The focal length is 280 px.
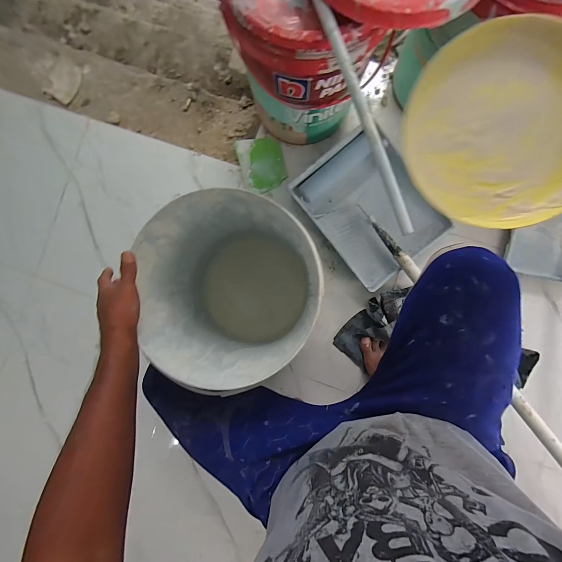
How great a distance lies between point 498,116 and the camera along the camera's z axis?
26.9 cm

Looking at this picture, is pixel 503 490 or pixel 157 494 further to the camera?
pixel 157 494

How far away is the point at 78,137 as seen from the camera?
2.750 feet

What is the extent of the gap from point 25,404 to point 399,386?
1192mm

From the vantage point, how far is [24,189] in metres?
1.012

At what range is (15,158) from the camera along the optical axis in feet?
3.240

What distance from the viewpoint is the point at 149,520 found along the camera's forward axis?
0.793 meters

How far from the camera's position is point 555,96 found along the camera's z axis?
0.258m

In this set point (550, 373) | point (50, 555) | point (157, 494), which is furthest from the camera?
point (157, 494)

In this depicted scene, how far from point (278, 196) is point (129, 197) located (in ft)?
1.485

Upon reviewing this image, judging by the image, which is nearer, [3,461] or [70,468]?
[70,468]

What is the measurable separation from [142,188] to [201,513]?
973 mm

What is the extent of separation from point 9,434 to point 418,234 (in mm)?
1423

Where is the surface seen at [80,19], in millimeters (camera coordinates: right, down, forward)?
(-740, -965, 1047)

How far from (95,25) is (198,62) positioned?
43.1 cm

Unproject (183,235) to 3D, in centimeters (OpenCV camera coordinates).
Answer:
(-19.3, -9.1, 56.1)

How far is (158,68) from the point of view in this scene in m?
1.033

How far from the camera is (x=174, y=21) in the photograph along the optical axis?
48.34 inches

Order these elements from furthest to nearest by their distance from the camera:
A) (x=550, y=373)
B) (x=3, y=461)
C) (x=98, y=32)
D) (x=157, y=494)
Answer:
(x=98, y=32) → (x=3, y=461) → (x=157, y=494) → (x=550, y=373)

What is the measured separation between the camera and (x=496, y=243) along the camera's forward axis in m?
0.735

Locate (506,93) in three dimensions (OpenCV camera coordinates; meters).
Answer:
(0.209, -0.174, 0.263)

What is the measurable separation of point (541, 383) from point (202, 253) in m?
0.920
